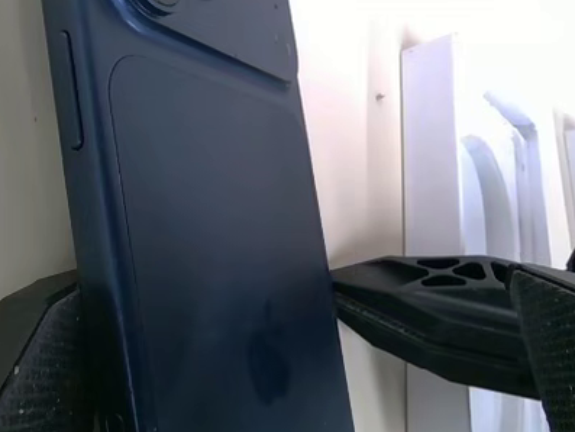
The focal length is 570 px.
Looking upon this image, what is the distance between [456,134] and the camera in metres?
0.198

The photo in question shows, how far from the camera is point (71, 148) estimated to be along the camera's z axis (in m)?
0.083

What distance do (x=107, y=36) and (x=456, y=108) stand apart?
143 mm

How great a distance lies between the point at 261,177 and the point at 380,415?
3.40 inches

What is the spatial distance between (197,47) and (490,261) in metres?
0.093

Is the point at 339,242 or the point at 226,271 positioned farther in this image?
the point at 339,242

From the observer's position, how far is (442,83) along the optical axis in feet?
0.680

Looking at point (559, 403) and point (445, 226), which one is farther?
point (445, 226)

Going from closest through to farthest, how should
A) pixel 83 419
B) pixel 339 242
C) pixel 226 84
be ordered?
pixel 83 419 < pixel 226 84 < pixel 339 242

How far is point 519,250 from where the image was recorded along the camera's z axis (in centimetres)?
26.5

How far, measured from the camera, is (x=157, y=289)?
0.087m

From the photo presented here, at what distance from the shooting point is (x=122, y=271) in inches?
3.21

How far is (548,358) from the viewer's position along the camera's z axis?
3.56 inches

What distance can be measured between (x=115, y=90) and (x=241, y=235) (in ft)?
0.126

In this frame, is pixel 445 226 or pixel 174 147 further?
pixel 445 226

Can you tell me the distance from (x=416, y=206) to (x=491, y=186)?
7.4 centimetres

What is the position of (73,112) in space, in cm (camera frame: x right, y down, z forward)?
(-3.2, -1.5, 8.3)

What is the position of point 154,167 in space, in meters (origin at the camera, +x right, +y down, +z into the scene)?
(-0.021, -0.008, 0.091)

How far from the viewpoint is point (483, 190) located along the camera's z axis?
255mm

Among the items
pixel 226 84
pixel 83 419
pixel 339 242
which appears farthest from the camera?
pixel 339 242

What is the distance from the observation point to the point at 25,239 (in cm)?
9.0

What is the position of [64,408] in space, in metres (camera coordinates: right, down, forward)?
(-0.030, 0.026, 0.074)
